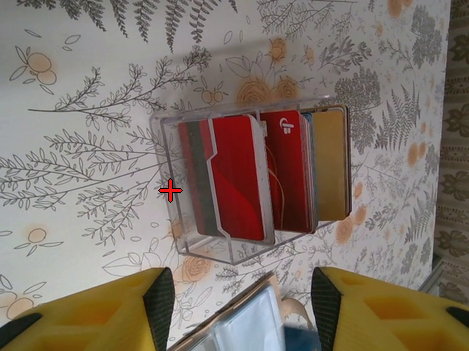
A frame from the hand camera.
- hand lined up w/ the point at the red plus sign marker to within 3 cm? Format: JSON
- {"result": false}
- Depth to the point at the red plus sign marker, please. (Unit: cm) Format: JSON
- {"result_cm": 20.8}
